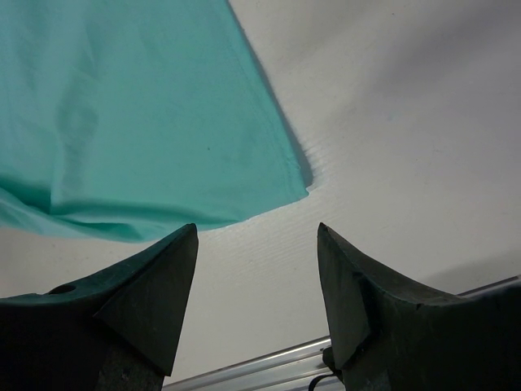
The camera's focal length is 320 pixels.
### Is the cloth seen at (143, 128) located at the right of the gripper, in this picture? Answer in JSON.
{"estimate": false}

### From the fingertips, how far forward (along the gripper axis) is the cloth in inches? Answer in JSON.
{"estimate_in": 5.2}

